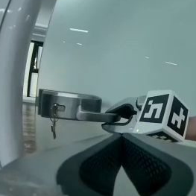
[INFO] depth reading for point (52, 113) (cm): 22.3
[INFO] estimated depth of point (177, 136) (cm): 14.5
[INFO] point (63, 115) farther than point (24, 33) by (cm): 8.6
[INFO] sensor-to-point (98, 1) distance (cm): 19.3
[INFO] point (56, 90) distance from lens (cm): 22.4
[INFO] direct distance point (63, 115)–point (24, 33) (cm): 16.4
